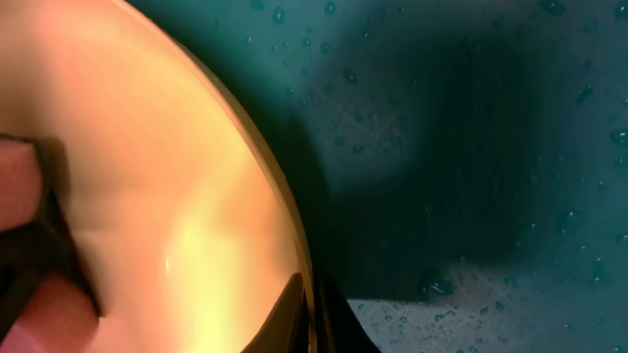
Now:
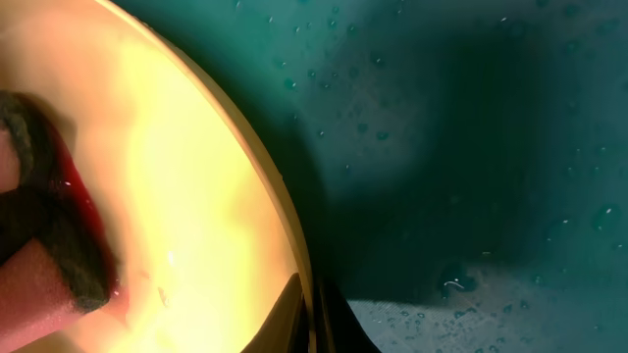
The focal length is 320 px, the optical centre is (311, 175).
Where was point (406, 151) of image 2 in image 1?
[382, 162]
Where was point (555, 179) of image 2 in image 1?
[521, 186]
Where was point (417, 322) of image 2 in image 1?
[400, 326]
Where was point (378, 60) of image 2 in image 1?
[353, 77]
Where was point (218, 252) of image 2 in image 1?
[207, 262]
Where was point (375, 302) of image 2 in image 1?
[362, 305]
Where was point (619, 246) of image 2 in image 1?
[582, 248]
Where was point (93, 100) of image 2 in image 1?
[84, 117]
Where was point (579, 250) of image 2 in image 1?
[546, 252]
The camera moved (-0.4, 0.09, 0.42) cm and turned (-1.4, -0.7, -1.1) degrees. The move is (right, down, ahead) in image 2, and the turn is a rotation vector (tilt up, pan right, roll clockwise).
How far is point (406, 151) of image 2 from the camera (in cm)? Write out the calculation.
Same point in image 1: (382, 162)
Lens distortion: small
With the camera's turn undone = (382, 162) rotated by (1.4, 0.7, 1.1) degrees = (387, 156)
Disparity in x = 387 - 406 = -19 px
Pixels from centre = 387 - 311 = 76 px
Depth = (focal length * move right - pixels from centre * move ahead) / disparity = (320 * (-0.4) - 76 * 0.42) / (-19) = (-128 - 31.92) / (-19) = -159.92 / (-19) = 8.4 cm
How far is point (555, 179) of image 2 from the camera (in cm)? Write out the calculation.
Same point in image 1: (521, 186)
Lens distortion: small
With the camera's turn undone = (521, 186) rotated by (1.4, 0.7, 1.1) degrees = (526, 182)
Disparity in x = 526 - 555 = -29 px
Pixels from centre = 526 - 311 = 215 px
Depth = (focal length * move right - pixels from centre * move ahead) / disparity = (320 * (-0.4) - 215 * 0.42) / (-29) = (-128 - 90.3) / (-29) = -218.3 / (-29) = 7.5 cm
